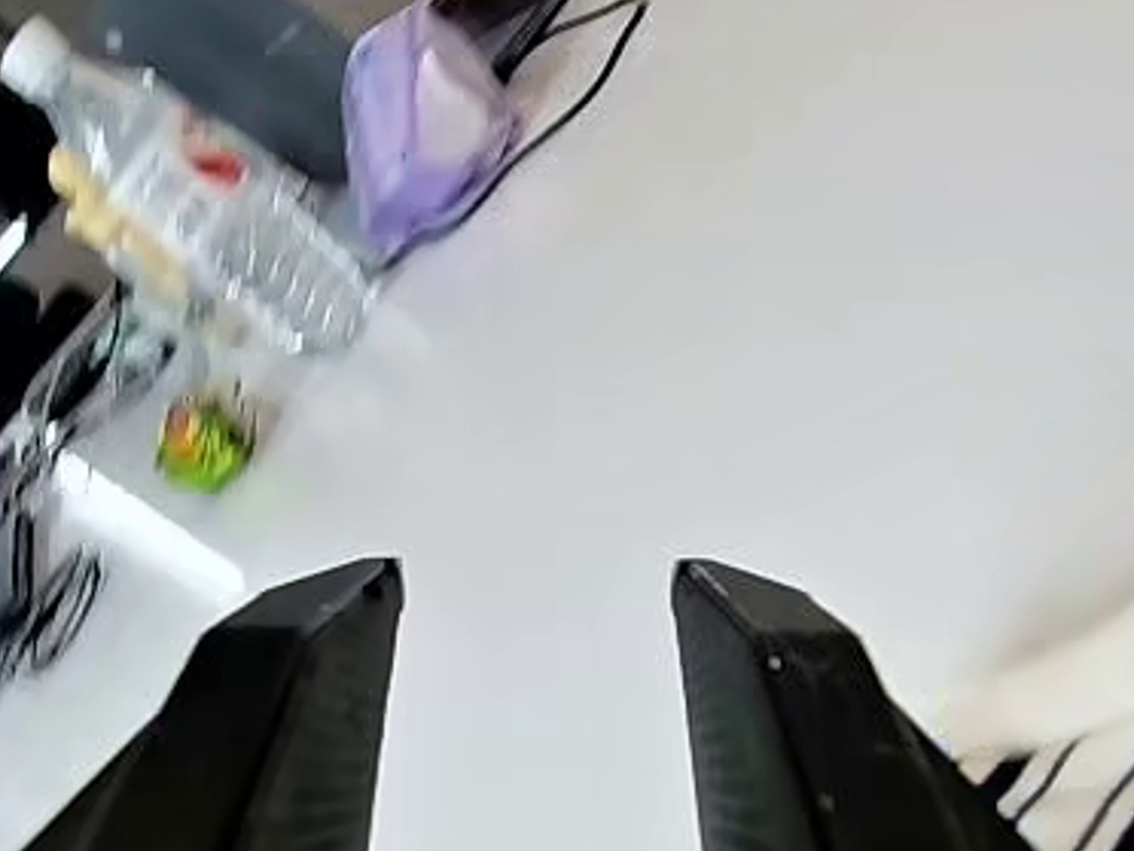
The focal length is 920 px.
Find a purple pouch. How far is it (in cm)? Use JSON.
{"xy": [425, 111], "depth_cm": 55.2}
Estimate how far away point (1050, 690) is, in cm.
17.4
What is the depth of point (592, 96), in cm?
58.5
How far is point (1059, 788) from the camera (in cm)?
16.2
